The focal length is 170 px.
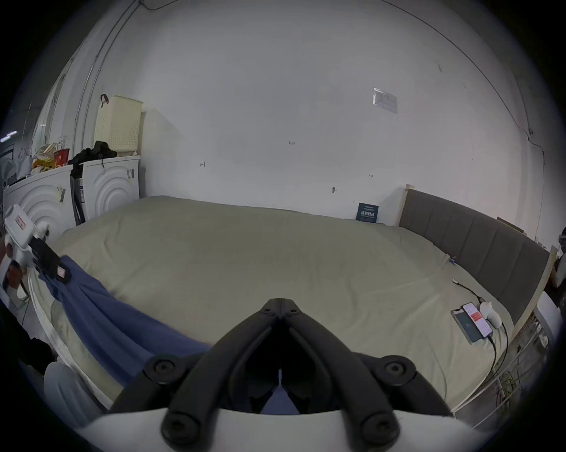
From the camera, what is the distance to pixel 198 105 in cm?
94.5

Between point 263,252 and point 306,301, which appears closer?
point 306,301

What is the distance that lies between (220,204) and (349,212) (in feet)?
3.01

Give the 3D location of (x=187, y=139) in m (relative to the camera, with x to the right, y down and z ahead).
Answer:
(-0.734, -0.668, 1.036)

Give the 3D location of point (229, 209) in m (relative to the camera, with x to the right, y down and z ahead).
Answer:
(-0.323, -0.100, 0.977)

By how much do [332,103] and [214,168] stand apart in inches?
37.86

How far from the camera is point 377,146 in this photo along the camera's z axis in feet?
3.31

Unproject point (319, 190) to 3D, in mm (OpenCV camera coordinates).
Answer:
(260, -253, 1142)

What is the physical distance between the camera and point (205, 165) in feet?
3.62

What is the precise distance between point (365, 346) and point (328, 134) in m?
1.16

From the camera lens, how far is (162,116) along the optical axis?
37.70 inches

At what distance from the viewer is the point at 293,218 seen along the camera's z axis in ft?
3.13

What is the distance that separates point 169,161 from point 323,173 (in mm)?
1218

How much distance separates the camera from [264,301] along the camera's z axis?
344 mm

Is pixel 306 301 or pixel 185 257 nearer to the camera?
pixel 306 301

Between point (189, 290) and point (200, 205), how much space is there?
30.53 inches

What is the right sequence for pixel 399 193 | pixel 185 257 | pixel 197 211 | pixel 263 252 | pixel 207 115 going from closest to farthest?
pixel 185 257 → pixel 263 252 → pixel 197 211 → pixel 207 115 → pixel 399 193

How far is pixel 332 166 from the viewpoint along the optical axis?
3.558ft

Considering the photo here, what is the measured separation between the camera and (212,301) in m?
0.32

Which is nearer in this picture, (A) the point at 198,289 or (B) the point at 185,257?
(A) the point at 198,289

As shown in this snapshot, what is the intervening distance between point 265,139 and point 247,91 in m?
0.41

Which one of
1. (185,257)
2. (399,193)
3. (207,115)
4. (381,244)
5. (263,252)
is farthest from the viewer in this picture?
(399,193)

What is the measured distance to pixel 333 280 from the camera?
442 mm
